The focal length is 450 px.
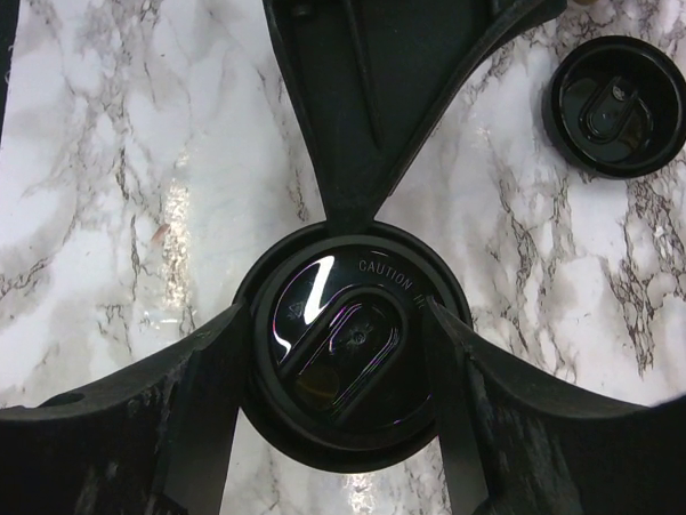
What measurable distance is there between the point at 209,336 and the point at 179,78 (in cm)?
21.1

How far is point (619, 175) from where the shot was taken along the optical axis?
26.5cm

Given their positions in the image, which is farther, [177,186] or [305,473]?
[177,186]

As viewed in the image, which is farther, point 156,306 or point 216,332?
point 156,306

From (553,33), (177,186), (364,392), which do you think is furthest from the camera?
(553,33)

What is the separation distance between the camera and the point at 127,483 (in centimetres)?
7.2

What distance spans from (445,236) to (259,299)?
0.152 m

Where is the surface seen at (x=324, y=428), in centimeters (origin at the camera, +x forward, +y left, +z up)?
(13.8, 0.6, -5.3)

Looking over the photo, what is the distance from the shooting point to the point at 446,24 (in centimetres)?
12.9

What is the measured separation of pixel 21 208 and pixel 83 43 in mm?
105

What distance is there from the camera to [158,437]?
0.082 meters

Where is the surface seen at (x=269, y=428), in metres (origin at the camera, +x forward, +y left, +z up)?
(0.142, 0.023, -0.054)

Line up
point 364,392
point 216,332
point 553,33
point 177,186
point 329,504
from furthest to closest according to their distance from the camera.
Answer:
point 553,33 → point 177,186 → point 329,504 → point 364,392 → point 216,332

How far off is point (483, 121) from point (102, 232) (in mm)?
238

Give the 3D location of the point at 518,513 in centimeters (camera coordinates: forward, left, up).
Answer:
(7.0, -2.8, -4.1)

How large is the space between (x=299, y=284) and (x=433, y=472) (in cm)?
15.9

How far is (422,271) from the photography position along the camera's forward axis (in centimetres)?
15.6

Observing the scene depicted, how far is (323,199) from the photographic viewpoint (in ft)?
0.518

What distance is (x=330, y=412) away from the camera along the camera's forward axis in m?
0.140

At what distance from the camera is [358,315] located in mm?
149

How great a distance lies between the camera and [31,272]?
246 millimetres

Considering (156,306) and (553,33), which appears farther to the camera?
(553,33)

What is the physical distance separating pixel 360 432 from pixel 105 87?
0.815ft
